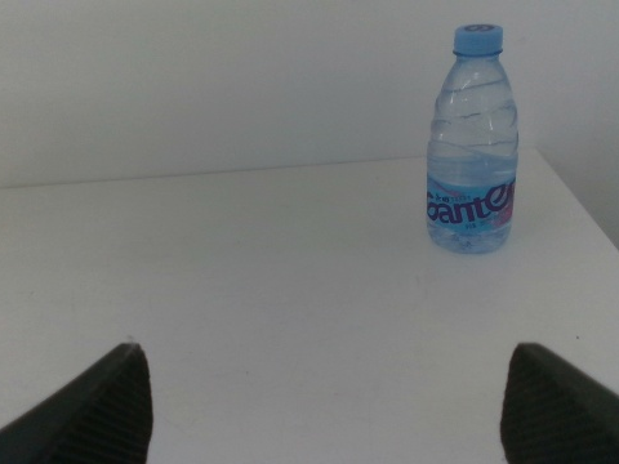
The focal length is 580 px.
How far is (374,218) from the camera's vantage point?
52.4 cm

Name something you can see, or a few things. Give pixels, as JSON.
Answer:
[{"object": "clear water bottle", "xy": [471, 139]}]

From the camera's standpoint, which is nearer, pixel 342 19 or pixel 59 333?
pixel 59 333

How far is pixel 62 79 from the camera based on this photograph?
0.594 m

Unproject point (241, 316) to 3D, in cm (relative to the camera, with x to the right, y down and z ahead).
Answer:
(-4.8, 6.0, 41.6)

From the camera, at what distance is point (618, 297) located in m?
0.402

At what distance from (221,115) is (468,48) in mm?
297

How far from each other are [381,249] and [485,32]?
18.2cm

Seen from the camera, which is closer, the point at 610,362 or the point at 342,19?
the point at 610,362

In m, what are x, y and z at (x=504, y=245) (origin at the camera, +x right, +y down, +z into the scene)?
(0.155, 0.011, 0.469)

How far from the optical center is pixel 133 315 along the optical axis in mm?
426

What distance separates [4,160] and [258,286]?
38.1 cm

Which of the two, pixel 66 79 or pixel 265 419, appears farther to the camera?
pixel 66 79

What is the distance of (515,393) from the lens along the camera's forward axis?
11.4 cm

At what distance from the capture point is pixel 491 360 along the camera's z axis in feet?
1.178

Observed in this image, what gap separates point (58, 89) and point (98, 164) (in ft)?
0.291

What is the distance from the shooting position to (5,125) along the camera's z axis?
624mm

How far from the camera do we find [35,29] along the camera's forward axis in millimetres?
567
